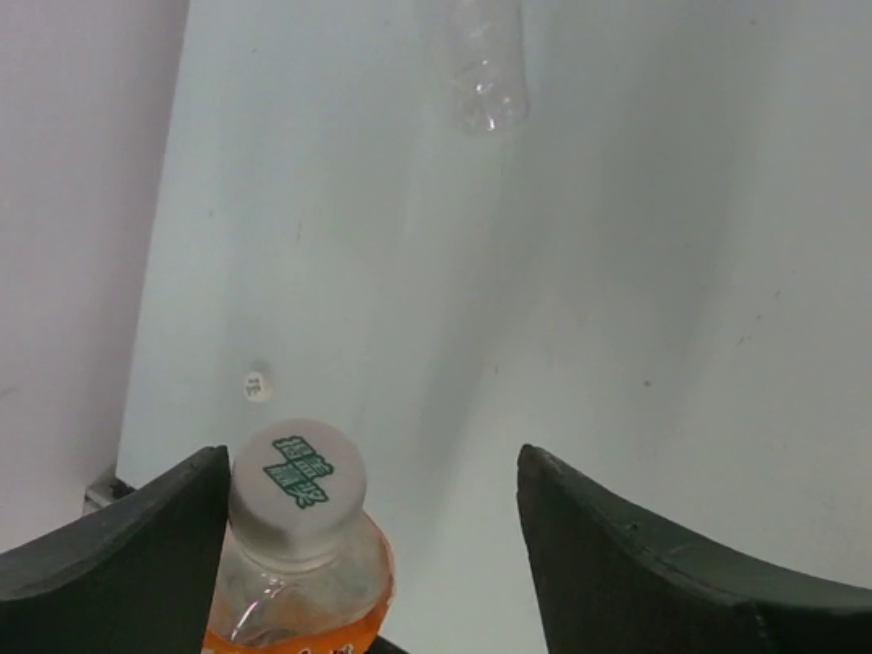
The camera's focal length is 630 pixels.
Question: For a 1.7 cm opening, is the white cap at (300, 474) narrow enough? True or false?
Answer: false

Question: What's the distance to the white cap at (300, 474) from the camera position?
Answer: about 14.3 cm

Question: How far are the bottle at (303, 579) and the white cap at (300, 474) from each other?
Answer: about 2.8 cm

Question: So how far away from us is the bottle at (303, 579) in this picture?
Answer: about 15.2 cm

